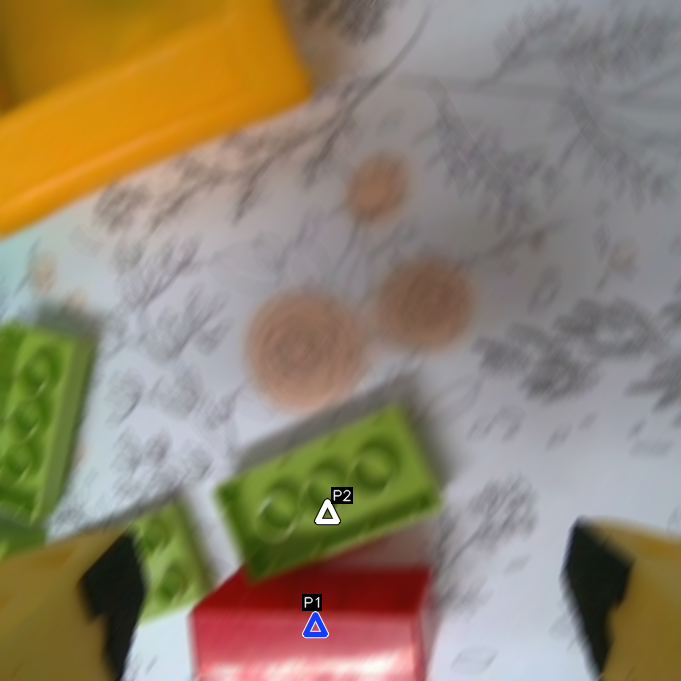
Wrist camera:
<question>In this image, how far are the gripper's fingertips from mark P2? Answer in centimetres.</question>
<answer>7.2 cm</answer>
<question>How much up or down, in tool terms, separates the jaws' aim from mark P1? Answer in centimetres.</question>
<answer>5.5 cm down</answer>
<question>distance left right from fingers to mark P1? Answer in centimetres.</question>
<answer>0.9 cm left</answer>
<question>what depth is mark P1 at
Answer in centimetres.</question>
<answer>14.2 cm</answer>
